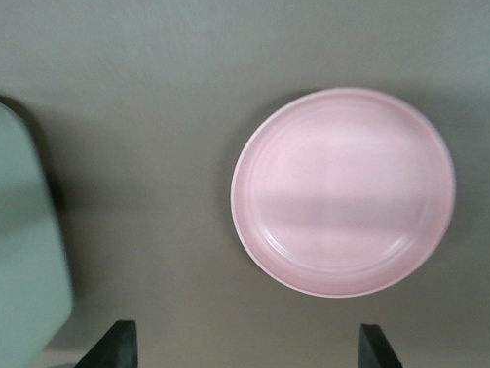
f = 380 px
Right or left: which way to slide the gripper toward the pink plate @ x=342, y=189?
Right

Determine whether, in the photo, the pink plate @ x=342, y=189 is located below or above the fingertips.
Above

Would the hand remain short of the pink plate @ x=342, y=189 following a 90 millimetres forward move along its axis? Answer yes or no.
Yes

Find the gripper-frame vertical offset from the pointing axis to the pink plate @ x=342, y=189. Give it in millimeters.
56 millimetres up

